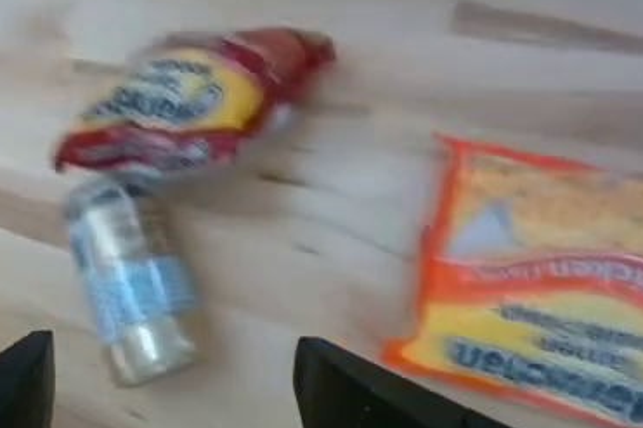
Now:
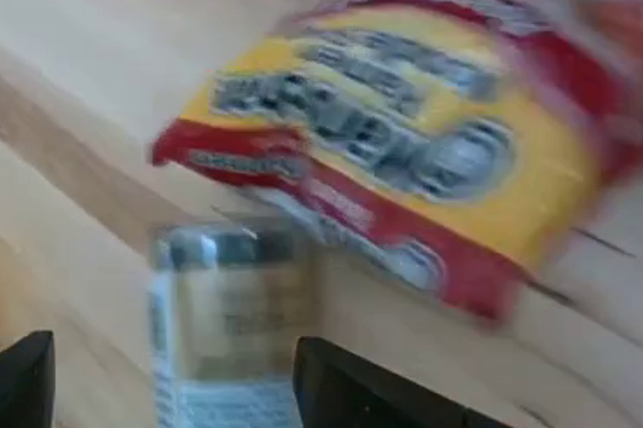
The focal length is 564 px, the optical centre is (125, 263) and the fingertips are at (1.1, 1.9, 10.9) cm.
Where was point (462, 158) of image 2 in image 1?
[206, 101]
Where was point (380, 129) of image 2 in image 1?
[169, 104]
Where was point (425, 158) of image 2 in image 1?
[191, 109]
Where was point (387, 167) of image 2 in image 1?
[177, 118]
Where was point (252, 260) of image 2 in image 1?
[124, 198]
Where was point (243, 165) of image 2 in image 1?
[109, 151]
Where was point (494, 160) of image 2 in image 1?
[218, 96]
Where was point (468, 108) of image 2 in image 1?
[204, 80]
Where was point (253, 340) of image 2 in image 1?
[137, 240]
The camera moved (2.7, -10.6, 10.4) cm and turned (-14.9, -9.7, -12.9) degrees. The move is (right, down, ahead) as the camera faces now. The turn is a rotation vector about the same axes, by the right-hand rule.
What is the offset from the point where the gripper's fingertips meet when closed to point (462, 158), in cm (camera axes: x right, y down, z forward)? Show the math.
Same point in image 1: (206, 101)
Lens distortion: small
With the camera's turn undone = (206, 101) rotated by (14.9, 9.7, 12.9) degrees = (382, -48)
Parallax in y = -48 − 158 = -206 px
Pixels from centre = -48 − 263 = -311 px
Depth = (focal length × move down − pixels from centre × move ahead) ÷ parallax = (564 × (-10.6) − (-311) × 10.4) ÷ (-206) = (-5978.4 − (-3234.4)) ÷ (-206) = -2744 ÷ (-206) = 13.3 cm
Right of the camera = (x − centre x) × depth ÷ focal length = (462 − 125) × 13.3 ÷ 564 = 7.9 cm
Down from the camera = (y − centre y) × depth ÷ focal length = (158 − 263) × 13.3 ÷ 564 = -2.5 cm
Offset = (right, down, depth) − fingertips = (7.9, -2.5, 13.3) − (1.1, 1.9, 10.9) = (6.8, -4.4, 2.4) cm
Between the fingers? no
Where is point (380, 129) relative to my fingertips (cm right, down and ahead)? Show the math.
Same point in image 1: (169, 104)
Lens distortion: small
With the camera's turn undone = (169, 104) rotated by (14.9, 9.7, 12.9) degrees = (337, -51)
Parallax in y = -51 − 129 = -180 px
Pixels from centre = -51 − 263 = -314 px
Depth = (focal length × move down − pixels from centre × move ahead) ÷ parallax = (564 × (-10.6) − (-314) × 10.4) ÷ (-180) = (-5978.4 − (-3265.6)) ÷ (-180) = -2712.8 ÷ (-180) = 15.1 cm
Right of the camera = (x − centre x) × depth ÷ focal length = (380 − 125) × 15.1 ÷ 564 = 6.8 cm
Down from the camera = (y − centre y) × depth ÷ focal length = (129 − 263) × 15.1 ÷ 564 = -3.6 cm
Offset = (right, down, depth) − fingertips = (6.8, -3.6, 15.1) − (1.1, 1.9, 10.9) = (5.7, -5.5, 4.2) cm
Between the fingers? no
